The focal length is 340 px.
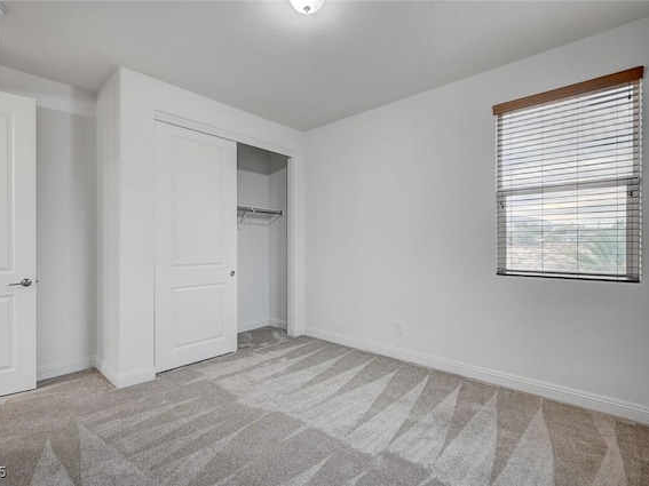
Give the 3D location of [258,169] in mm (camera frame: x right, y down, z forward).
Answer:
(-967, -1055, 4808)

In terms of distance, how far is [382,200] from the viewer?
365cm

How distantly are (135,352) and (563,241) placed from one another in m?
3.56

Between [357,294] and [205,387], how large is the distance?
1.87 meters

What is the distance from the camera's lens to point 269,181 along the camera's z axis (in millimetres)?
4941

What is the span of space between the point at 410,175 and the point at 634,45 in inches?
69.0

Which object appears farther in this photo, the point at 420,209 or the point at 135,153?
the point at 420,209

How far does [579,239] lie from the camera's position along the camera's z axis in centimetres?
259

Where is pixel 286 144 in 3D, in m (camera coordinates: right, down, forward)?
(-0.48, -1.23, 4.18)

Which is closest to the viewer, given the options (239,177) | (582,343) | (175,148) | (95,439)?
(95,439)

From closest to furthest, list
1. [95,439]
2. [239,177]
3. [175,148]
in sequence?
[95,439], [175,148], [239,177]

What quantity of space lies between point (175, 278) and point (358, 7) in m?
2.65

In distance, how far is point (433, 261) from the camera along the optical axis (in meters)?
3.27

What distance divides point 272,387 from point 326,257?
1801mm

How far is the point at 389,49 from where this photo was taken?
8.55ft

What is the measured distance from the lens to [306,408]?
240 centimetres

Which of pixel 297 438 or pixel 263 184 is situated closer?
pixel 297 438

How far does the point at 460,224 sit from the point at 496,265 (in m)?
0.46

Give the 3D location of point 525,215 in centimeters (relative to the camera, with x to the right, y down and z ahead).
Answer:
(162, -22, 282)

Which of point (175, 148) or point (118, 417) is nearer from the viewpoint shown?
point (118, 417)

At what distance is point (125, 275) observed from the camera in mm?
2734

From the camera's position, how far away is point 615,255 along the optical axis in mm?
2461

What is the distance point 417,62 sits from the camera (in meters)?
2.80
